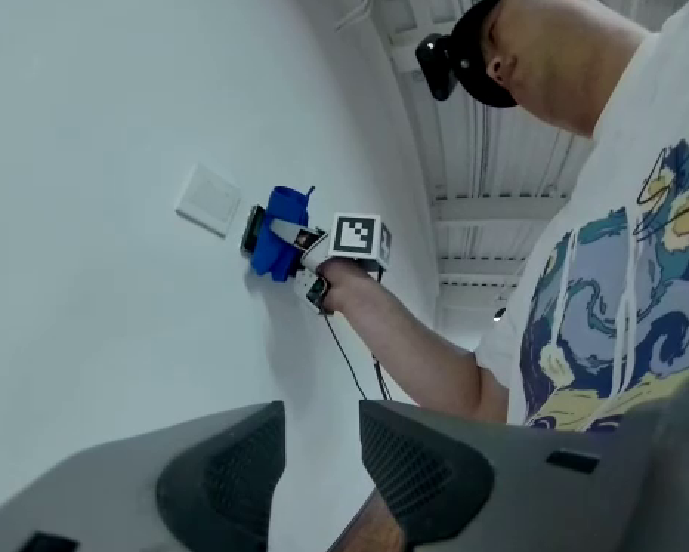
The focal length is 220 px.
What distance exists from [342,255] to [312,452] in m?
0.577

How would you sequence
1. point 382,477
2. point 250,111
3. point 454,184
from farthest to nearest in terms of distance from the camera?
point 454,184, point 250,111, point 382,477

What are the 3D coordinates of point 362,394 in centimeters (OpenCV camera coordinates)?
(8.2, 47.5, 83.0)

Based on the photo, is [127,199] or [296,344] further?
[296,344]

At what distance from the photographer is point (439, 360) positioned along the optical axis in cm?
29.0

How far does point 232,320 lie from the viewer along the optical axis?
1.108 feet

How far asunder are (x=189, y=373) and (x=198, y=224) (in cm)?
22.4

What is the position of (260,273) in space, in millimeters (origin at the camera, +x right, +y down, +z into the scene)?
(-146, -6, 374)

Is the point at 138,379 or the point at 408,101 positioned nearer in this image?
the point at 138,379

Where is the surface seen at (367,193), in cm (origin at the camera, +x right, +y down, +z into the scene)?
(10.0, -35.0, 92.4)

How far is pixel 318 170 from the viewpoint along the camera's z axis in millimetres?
589

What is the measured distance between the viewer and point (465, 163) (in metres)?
1.996

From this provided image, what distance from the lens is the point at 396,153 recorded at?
4.847 feet

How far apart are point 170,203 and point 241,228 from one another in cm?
12.8

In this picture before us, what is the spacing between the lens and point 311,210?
1.824 feet

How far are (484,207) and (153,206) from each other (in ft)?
9.623

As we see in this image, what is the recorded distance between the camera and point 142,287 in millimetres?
213

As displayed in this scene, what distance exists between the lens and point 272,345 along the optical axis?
0.420 m

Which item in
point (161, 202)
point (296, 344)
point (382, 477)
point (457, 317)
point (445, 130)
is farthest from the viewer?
point (457, 317)

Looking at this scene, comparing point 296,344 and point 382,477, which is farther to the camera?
point 296,344

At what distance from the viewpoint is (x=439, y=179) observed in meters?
2.298

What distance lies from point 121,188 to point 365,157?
0.921 meters

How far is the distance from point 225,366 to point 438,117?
2155 millimetres
